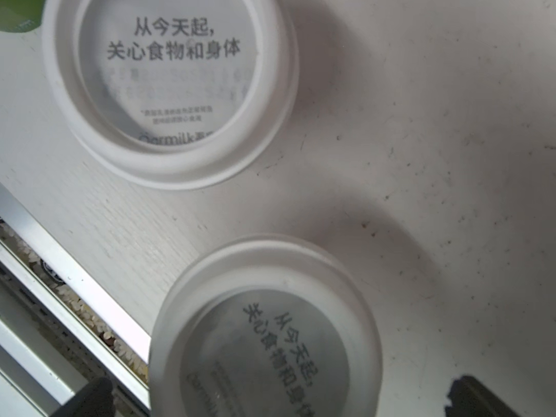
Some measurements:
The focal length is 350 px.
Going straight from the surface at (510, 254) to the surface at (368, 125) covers 9.5 cm.
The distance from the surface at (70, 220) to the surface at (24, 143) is 4.0 cm.
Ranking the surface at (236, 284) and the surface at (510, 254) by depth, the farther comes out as the surface at (510, 254).
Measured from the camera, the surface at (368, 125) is 16.8 cm away.
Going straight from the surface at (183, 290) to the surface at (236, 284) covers 1.6 cm.
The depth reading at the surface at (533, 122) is 17.1 cm.
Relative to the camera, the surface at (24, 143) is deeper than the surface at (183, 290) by 6.6 cm.
